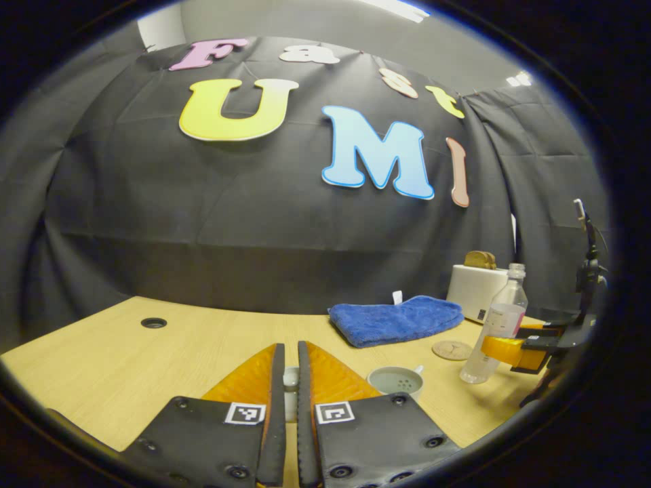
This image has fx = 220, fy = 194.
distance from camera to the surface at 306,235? 54.0 cm
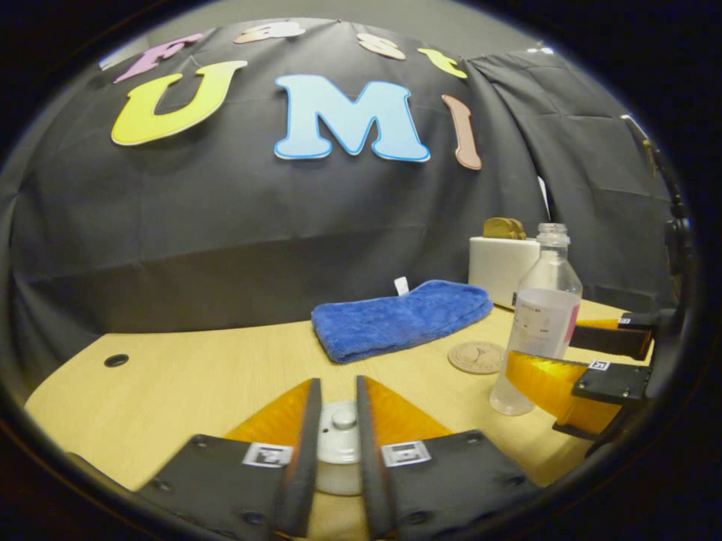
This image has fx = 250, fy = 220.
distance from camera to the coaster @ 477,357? 30.4 cm
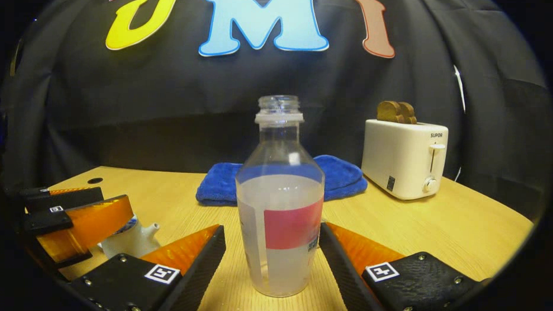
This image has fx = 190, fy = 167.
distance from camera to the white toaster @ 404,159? 28.8 cm
